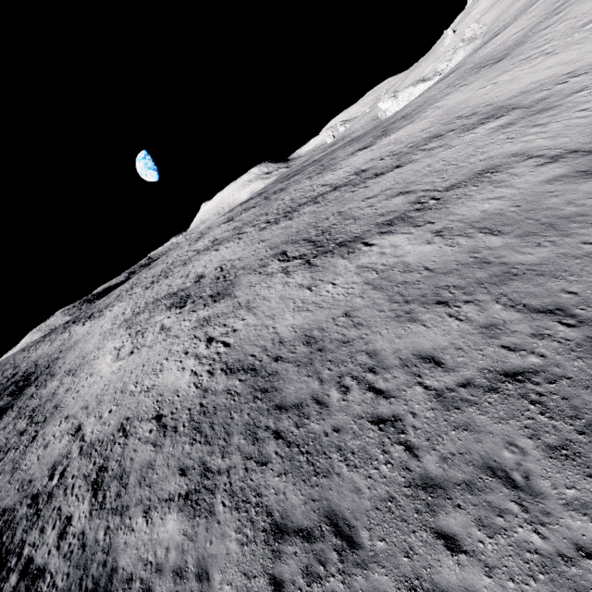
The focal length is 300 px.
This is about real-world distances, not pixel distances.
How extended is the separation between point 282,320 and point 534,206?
45.7ft

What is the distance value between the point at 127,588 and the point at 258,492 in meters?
4.60

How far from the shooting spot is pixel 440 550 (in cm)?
629

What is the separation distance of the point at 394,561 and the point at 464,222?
15581 mm

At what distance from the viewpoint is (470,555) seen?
6043 millimetres

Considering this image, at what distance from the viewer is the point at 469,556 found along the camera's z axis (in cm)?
604

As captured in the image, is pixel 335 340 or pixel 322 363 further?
pixel 335 340

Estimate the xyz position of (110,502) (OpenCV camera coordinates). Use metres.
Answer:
(-7.47, 8.33, 11.93)

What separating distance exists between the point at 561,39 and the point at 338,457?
4757 centimetres

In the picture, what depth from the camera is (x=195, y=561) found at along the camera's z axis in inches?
331

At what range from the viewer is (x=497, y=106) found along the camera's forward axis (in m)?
28.1

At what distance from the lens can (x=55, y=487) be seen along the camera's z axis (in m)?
14.8

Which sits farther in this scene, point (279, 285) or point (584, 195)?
point (279, 285)

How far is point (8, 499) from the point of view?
1619 centimetres

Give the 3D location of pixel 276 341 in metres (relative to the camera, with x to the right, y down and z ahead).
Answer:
(-1.05, 2.41, 15.55)

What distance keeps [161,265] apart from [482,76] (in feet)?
213

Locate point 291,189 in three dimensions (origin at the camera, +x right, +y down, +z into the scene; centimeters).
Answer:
(-78, -2008, 5562)

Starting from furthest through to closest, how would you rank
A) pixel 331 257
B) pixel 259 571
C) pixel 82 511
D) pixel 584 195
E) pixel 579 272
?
pixel 331 257
pixel 584 195
pixel 82 511
pixel 579 272
pixel 259 571

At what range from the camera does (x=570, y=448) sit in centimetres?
671

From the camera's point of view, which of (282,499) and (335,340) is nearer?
(282,499)

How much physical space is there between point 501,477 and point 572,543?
1.41 metres

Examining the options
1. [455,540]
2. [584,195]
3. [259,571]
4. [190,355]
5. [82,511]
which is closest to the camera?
[455,540]

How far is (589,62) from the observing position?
24.4 m
